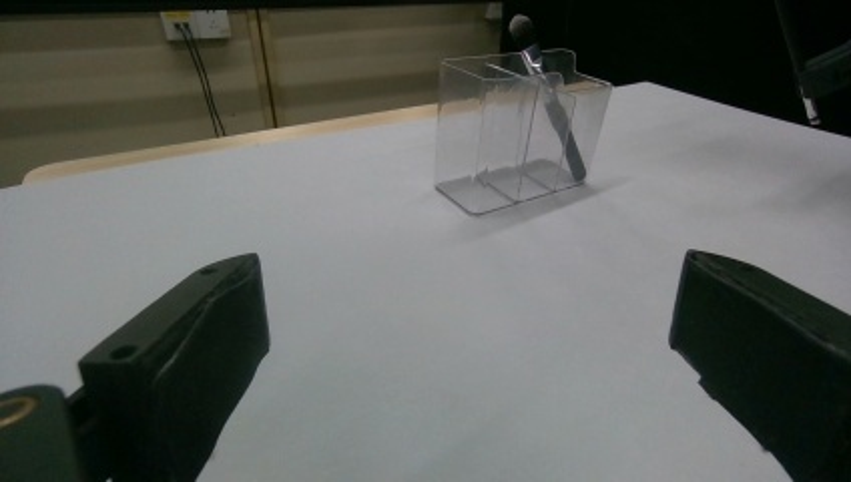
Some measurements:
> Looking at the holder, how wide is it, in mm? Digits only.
131
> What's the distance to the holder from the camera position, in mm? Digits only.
298
